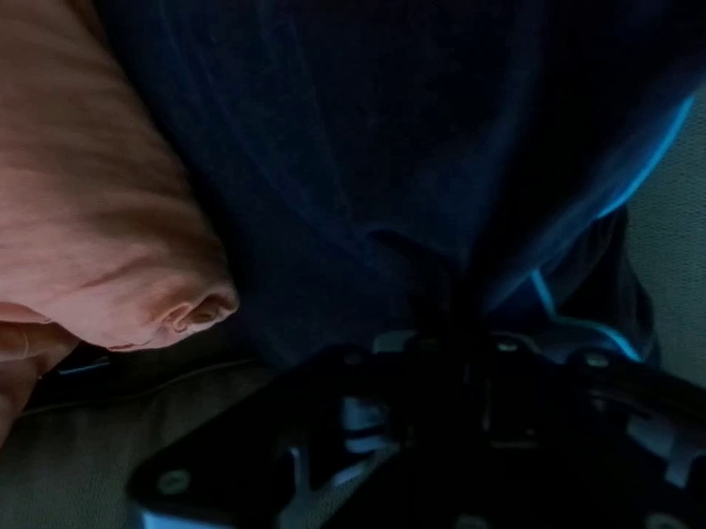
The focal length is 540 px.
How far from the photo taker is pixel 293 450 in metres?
0.10

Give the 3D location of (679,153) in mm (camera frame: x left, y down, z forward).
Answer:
(-202, -69, 341)

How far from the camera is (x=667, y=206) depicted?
14.03 inches

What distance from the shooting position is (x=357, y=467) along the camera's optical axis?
0.12 metres

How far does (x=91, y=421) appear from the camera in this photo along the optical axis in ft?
1.57

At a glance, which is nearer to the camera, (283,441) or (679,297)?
(283,441)

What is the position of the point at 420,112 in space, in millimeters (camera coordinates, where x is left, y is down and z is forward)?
(-24, -55, 195)

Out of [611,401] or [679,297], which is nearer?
[611,401]

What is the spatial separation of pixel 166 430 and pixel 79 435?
0.278 ft

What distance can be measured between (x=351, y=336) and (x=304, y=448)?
11.4 cm

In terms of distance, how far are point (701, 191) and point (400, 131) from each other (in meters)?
0.25

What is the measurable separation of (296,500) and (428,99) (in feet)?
0.47

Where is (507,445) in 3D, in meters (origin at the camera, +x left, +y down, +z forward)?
(-0.028, 0.033, 0.099)

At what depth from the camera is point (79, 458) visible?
0.44 meters

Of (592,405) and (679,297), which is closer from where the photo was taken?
(592,405)

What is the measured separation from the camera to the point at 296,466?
0.10 m

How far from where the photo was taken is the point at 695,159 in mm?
339

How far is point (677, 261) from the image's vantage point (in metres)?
0.37

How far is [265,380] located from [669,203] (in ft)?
1.10

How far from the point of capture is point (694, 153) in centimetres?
33.8

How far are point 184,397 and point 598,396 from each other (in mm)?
428
